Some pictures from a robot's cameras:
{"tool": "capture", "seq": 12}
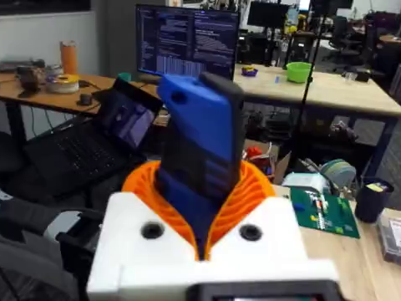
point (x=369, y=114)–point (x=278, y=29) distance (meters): 3.92
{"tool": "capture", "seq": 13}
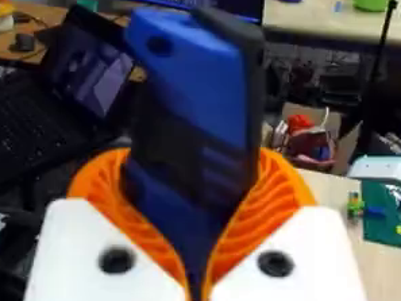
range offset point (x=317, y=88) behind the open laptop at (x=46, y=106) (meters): 2.25
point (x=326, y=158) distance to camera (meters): 1.17
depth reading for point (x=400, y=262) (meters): 0.74
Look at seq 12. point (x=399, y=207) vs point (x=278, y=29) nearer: point (x=399, y=207)
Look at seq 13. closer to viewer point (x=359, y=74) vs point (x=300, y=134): point (x=300, y=134)
